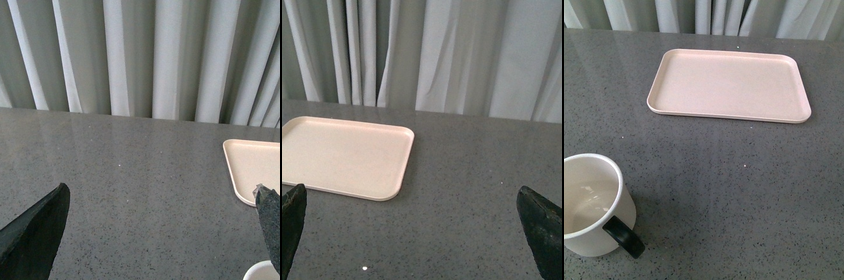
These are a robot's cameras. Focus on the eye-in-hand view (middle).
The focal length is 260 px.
The distance from the fingertips to the plate at (333, 155) is eighteen inches.
